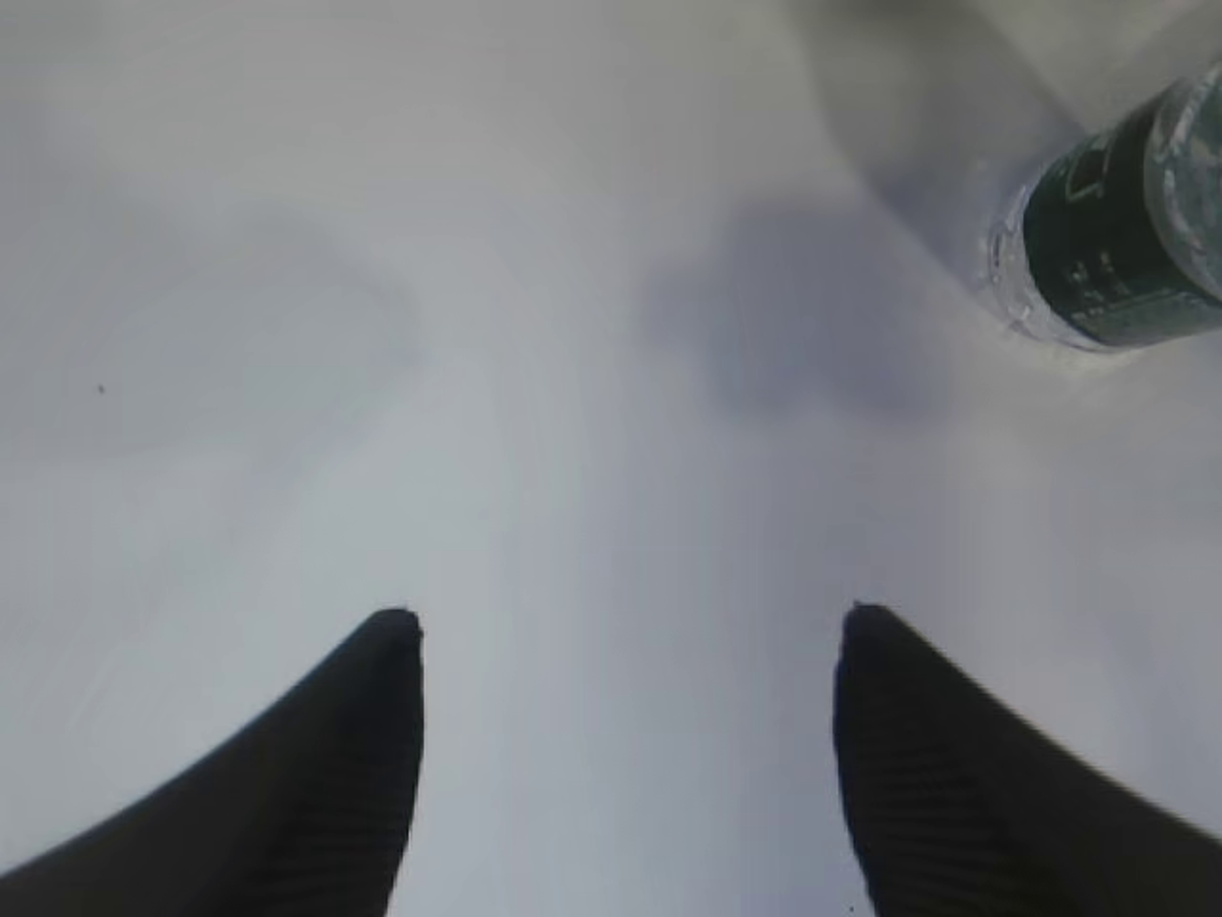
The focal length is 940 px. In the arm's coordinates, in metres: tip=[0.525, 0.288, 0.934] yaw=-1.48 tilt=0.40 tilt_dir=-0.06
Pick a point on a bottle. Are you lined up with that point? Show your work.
Bottle: pixel (1127, 237)
Spot straight below the gripper: (588, 552)
Offset right in the picture ≈ 0.119 m
Offset up in the picture ≈ 0.079 m
Picture right, in the arm's axes = (cos(yaw), sin(yaw)) = (cos(-1.48), sin(-1.48)) = (0.091, -0.996)
Picture up, in the arm's axes = (-sin(yaw), cos(yaw)) = (0.996, 0.091)
Move = offset right × picture right + offset up × picture up = 0.119 × (0.091, -0.996) + 0.079 × (0.996, 0.091) = (0.090, -0.111) m
Target = tip + move = (0.525, 0.288) + (0.090, -0.111) = (0.615, 0.177) m
Distance to move = √(0.090² + (-0.111)²) = 0.143 m
Lined up (within 0.02 m)? 0.143 ≥ 0.02, so no
